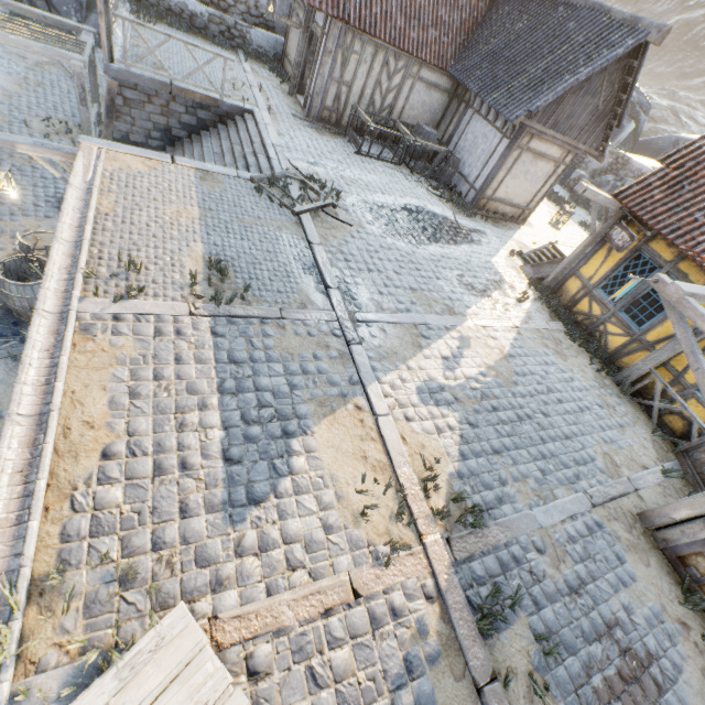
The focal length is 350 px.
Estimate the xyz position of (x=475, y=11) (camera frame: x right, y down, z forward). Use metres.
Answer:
(4.52, -12.54, 12.96)

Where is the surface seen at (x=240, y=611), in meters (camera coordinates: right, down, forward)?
(-1.07, 2.48, 3.36)

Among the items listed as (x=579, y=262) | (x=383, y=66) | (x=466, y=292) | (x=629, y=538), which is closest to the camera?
(x=629, y=538)

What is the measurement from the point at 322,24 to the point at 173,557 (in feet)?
50.0

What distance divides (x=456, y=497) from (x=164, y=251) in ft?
20.0

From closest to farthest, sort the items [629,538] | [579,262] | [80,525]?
1. [80,525]
2. [629,538]
3. [579,262]

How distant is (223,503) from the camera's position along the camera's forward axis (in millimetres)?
3898

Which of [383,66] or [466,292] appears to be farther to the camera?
[383,66]

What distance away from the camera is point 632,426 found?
26.1 feet

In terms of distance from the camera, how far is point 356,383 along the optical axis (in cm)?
572

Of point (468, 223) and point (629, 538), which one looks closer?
point (629, 538)

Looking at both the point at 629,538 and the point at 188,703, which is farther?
the point at 629,538

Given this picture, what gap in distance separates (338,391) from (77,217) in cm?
511

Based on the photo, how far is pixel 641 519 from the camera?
6.12m

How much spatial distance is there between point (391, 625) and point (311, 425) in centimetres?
243

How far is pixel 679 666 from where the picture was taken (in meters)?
4.68

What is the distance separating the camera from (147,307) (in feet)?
16.9

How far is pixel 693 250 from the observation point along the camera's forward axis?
746 cm

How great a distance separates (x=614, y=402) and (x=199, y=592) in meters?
9.16

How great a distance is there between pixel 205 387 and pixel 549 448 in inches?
235

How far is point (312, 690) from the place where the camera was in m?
3.21

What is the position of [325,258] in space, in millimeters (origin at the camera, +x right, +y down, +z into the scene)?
(-578, -2019, 7555)

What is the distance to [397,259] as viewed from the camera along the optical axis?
346 inches
